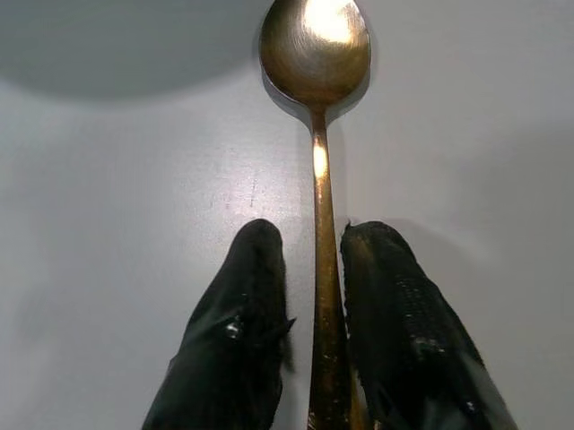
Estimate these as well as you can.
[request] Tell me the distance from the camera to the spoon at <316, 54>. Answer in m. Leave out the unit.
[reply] 0.117
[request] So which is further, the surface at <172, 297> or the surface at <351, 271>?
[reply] surface at <172, 297>
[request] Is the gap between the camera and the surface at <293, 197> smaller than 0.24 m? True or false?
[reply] True
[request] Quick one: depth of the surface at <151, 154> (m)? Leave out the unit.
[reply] 0.123
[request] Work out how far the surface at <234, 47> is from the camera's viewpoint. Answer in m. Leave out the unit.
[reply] 0.131
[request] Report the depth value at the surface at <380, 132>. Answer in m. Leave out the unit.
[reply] 0.117
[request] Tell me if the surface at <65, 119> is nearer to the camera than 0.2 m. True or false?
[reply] True
